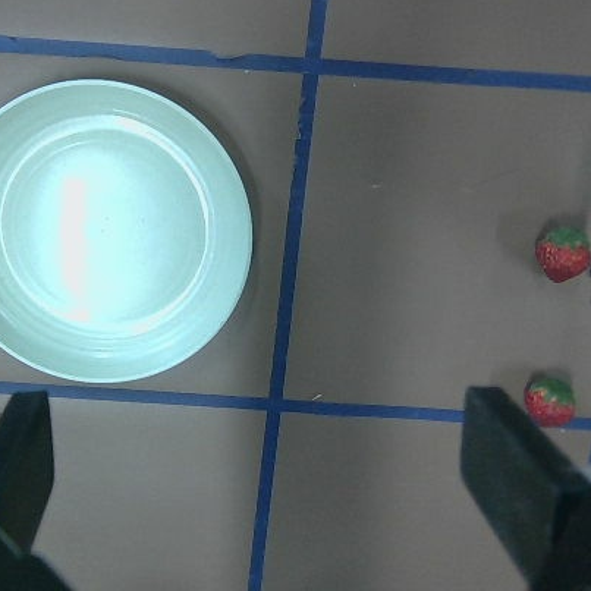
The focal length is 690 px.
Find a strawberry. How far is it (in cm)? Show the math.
Pixel: (562, 252)
Endpoints: (555, 228), (571, 277)
Size in the image = √((571 − 555)² + (277 − 228)²) = 52 px
True size ≈ 3.3 cm
Distance from the camera = focal length × true size / size in the image = 690 × 3.3 / 52 = 43.8 cm
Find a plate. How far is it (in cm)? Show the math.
Pixel: (96, 216)
Endpoints: (96, 79), (96, 382)
Size in the image = 382 − 79 = 303 px
True size ≈ 19.8 cm
Distance from the camera = focal length × true size / size in the image = 690 × 19.8 / 303 = 45.1 cm
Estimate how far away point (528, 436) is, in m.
0.12
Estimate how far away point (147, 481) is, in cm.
50.9
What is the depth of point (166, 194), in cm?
44.4
